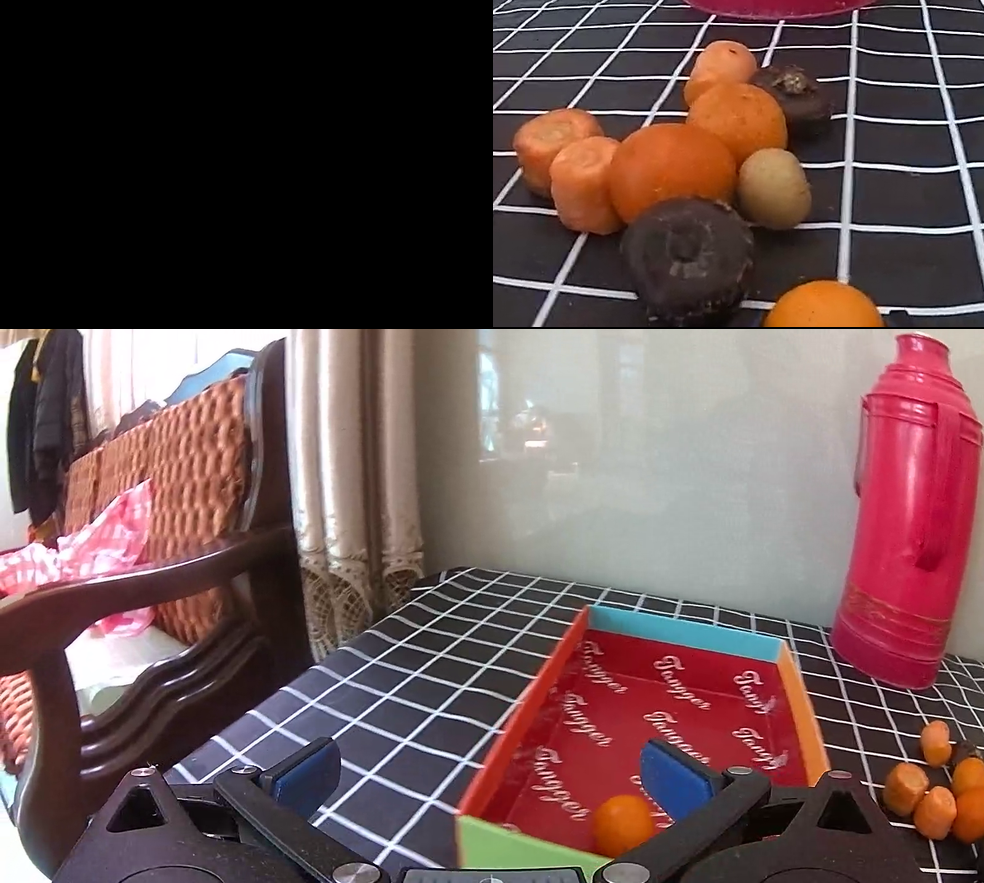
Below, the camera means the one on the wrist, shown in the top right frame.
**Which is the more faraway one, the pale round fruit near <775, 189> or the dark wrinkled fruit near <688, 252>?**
the pale round fruit

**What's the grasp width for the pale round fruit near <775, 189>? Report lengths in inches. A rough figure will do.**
around 1 inch

